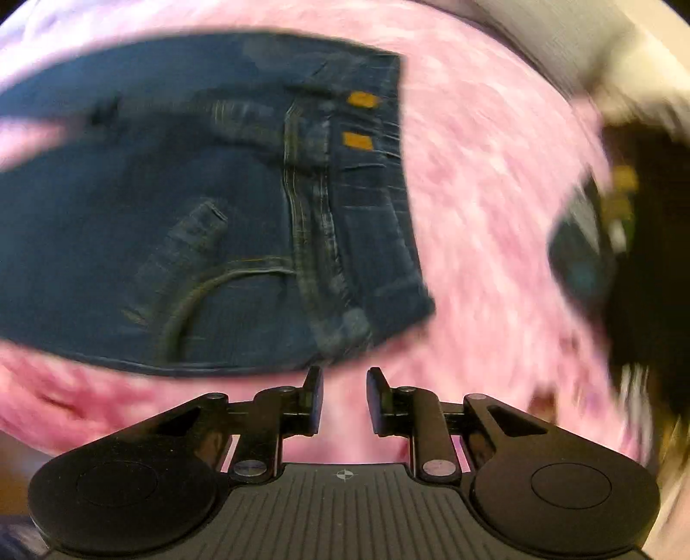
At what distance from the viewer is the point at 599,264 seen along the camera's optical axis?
0.789 feet

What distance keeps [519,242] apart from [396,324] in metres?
0.144

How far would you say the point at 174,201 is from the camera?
0.235m

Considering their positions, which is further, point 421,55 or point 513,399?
point 421,55

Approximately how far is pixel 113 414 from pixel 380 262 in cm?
24.4

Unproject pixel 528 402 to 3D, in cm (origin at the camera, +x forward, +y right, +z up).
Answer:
(20.3, 13.5, -7.2)

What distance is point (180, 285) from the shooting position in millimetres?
224

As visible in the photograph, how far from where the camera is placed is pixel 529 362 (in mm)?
215

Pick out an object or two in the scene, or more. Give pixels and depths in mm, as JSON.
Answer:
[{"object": "pink rose-patterned blanket", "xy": [487, 181], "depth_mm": 272}]

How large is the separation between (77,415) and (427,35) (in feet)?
2.125

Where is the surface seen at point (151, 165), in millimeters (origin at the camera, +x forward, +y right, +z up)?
(240, -176, 127)

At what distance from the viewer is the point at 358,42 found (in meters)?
0.327

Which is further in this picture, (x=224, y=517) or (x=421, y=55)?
(x=421, y=55)

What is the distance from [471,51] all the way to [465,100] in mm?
177

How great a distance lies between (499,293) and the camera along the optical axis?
0.756 ft

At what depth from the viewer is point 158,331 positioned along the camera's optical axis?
0.704 feet

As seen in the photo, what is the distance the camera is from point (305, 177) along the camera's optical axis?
24.3cm

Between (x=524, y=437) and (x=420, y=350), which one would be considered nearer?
(x=524, y=437)
